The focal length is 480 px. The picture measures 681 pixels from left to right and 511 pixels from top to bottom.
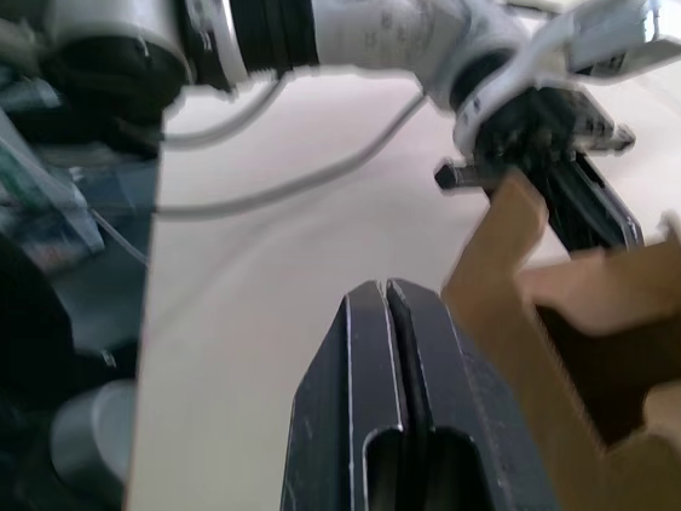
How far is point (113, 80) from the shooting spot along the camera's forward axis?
0.712 ft

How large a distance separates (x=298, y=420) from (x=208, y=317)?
8.90 inches

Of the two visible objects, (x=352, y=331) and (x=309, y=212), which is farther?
(x=309, y=212)

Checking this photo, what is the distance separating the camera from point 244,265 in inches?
11.73

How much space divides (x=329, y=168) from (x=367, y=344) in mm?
274

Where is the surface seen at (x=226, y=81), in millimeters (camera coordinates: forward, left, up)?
(243, 58, 88)

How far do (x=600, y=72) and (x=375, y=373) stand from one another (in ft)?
0.589

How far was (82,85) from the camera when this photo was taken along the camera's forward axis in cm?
21.9

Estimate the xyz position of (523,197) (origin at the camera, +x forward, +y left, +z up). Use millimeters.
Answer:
(121, -48, 15)

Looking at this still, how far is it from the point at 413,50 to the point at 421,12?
0.059 ft

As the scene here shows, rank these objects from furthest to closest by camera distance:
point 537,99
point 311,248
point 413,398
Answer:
point 311,248, point 537,99, point 413,398

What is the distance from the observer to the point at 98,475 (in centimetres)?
34.6

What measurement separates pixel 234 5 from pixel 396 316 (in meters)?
0.195

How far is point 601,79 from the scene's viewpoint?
19.0 cm

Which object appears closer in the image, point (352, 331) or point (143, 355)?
point (352, 331)

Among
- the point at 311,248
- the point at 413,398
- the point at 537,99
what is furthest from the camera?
the point at 311,248

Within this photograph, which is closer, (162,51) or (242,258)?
(162,51)

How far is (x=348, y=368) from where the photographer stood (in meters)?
0.067

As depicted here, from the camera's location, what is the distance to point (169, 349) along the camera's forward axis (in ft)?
0.882

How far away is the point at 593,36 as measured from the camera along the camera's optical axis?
17.3 centimetres

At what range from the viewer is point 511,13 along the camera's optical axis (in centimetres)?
23.5

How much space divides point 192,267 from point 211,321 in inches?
1.83

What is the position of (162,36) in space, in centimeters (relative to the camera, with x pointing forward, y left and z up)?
(21.2, 7.9, 9.7)
